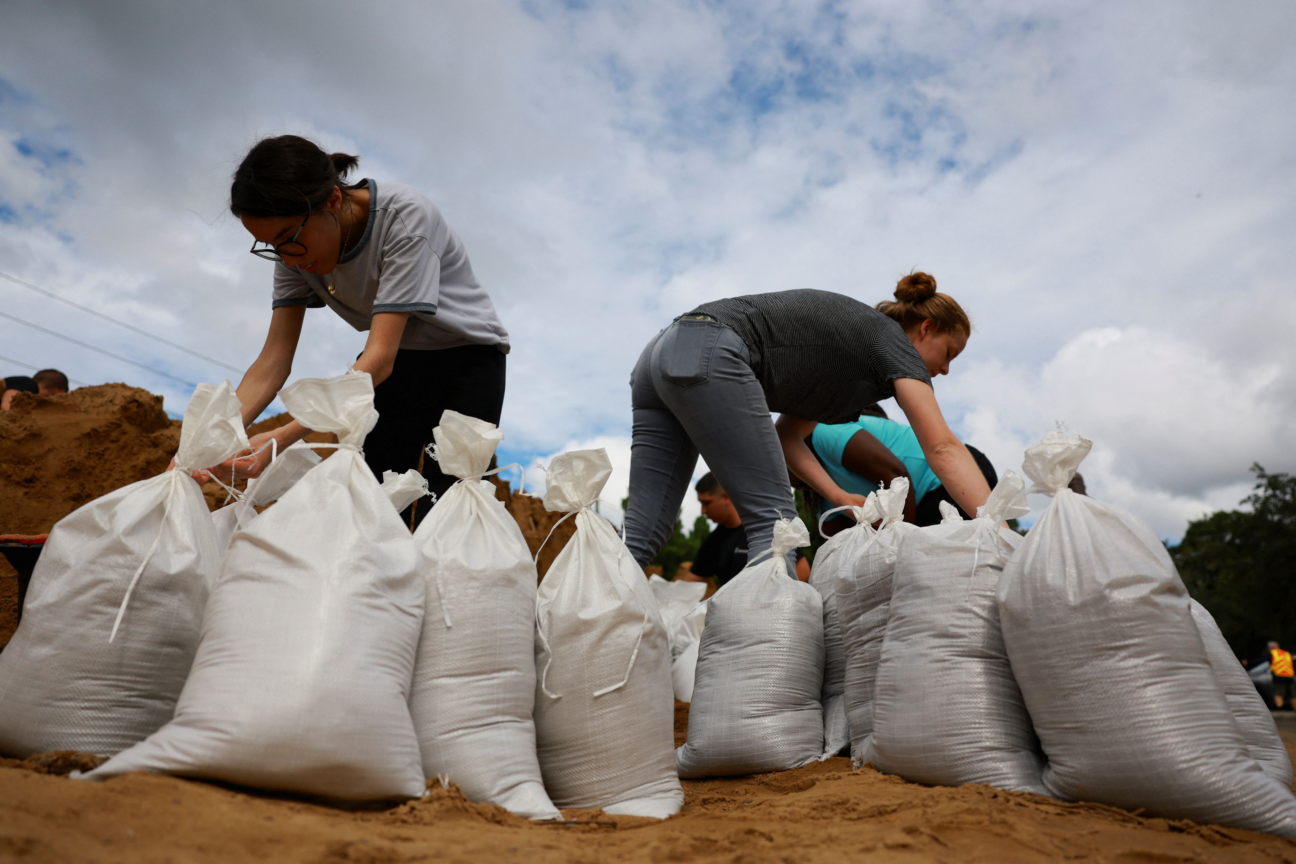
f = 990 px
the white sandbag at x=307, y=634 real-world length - 53 cm
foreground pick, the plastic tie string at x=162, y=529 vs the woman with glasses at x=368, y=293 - the plastic tie string
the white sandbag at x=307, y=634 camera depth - 122 cm
